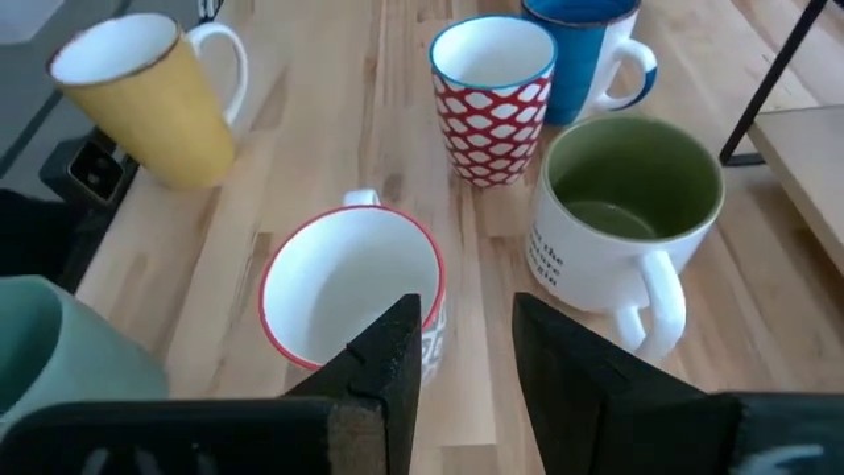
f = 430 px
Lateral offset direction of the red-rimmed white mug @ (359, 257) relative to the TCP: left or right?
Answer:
left
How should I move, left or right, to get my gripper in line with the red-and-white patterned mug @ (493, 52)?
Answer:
Should be right.
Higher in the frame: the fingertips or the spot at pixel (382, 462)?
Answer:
In the frame, the fingertips appear higher than the spot at pixel (382, 462).
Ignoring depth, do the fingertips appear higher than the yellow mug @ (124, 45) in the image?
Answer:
No.
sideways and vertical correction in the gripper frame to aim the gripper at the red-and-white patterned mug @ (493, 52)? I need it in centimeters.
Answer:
It's 3.7cm to the right and 7.5cm up in the gripper's frame.
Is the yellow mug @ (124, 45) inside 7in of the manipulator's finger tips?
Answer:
no
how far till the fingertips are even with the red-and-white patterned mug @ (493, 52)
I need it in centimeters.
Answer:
I'd say 25.0cm.
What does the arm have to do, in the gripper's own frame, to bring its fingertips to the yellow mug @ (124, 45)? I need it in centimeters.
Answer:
The hand-frame displacement from the fingertips to the yellow mug @ (124, 45) is 25.5cm to the left, 8.2cm up and 27.4cm forward.
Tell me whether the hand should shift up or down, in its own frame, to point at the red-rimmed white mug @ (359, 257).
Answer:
For pointing at the red-rimmed white mug @ (359, 257), the required vertical shift in the gripper frame is down.
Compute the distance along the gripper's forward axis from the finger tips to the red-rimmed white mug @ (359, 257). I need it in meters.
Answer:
That'd be 0.122m.
